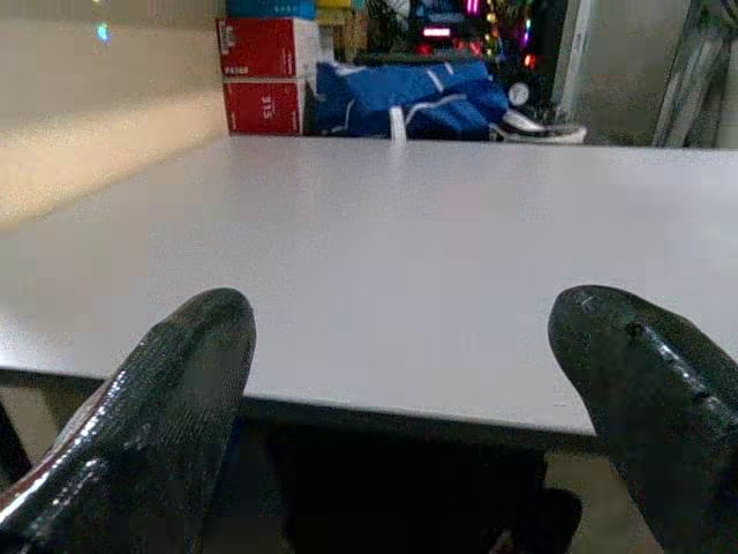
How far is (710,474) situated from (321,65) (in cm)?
96.5

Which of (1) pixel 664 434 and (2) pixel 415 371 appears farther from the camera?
(2) pixel 415 371

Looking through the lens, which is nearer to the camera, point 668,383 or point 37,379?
point 668,383

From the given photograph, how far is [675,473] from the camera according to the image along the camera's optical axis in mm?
68

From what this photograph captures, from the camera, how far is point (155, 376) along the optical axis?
0.212 feet

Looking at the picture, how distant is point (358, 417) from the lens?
0.783 feet

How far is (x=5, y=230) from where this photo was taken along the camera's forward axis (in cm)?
48.5

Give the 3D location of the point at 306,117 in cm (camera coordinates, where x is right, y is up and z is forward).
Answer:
(-12.9, 31.3, 94.6)

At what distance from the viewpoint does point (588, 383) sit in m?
0.089

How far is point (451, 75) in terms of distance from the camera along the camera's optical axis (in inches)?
34.65

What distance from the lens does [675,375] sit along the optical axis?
0.066 meters

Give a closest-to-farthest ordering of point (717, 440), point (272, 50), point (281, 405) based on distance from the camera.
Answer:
point (717, 440), point (281, 405), point (272, 50)

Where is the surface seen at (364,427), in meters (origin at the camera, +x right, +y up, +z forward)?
(-0.003, -0.079, 0.238)

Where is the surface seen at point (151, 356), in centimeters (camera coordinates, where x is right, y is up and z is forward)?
(-3.2, -1.2, 6.8)

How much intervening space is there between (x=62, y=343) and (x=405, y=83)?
74.5 cm

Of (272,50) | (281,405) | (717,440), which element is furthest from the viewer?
(272,50)

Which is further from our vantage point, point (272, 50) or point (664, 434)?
point (272, 50)

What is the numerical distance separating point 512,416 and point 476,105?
80.0cm

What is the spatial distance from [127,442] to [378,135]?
889mm

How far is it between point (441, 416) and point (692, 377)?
177 mm

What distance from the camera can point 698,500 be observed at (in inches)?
2.53

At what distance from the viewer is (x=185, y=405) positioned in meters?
0.067

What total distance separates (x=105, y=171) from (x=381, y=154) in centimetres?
40.1
